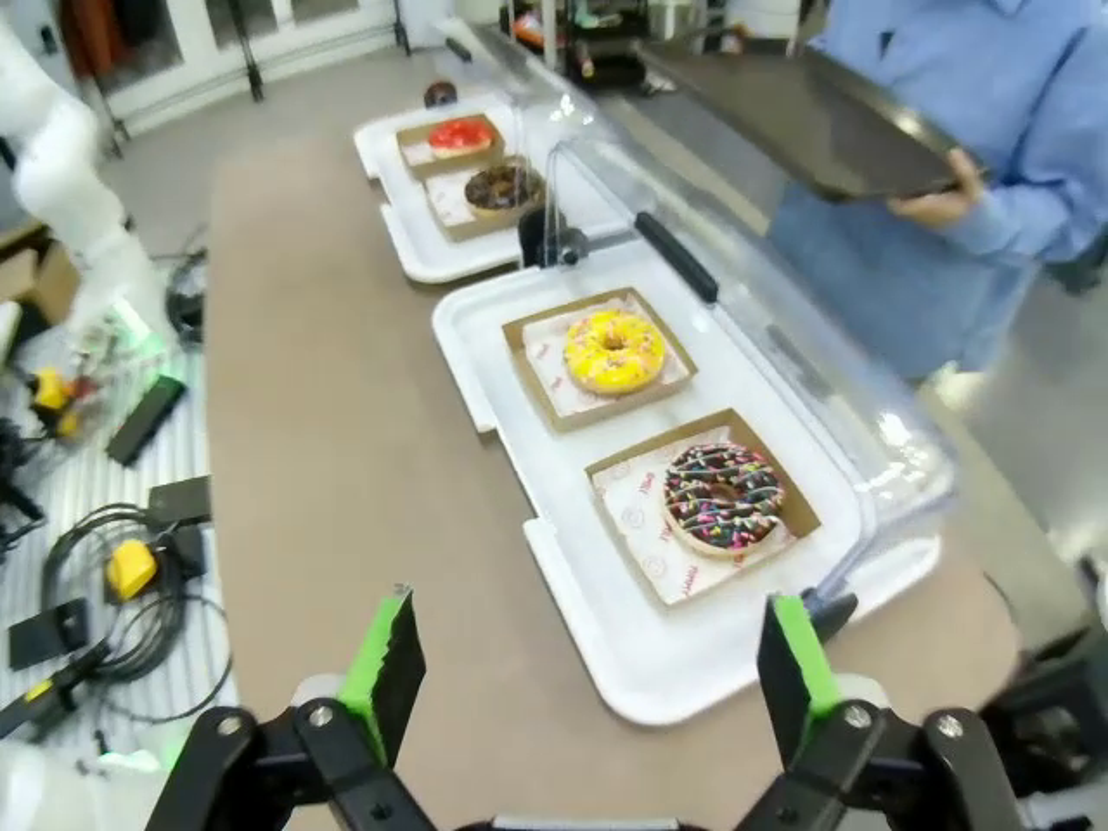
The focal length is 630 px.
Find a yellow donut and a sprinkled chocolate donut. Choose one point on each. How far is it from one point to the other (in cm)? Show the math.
Yellow donut: at (613, 347), depth ≈ 57.6 cm
Sprinkled chocolate donut: at (721, 494), depth ≈ 45.5 cm
Gap across the image ≈ 14.3 cm
Depth gap = 57.6 − 45.5 = 12.1 cm
Distance = √(gap across the image² + depth gap²) = √(14.3² + 12.1²) = 18.7 cm
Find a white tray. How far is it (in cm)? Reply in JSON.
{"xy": [660, 662], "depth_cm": 41.3}
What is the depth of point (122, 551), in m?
0.60
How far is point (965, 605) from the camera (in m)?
0.43
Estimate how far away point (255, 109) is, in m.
2.92
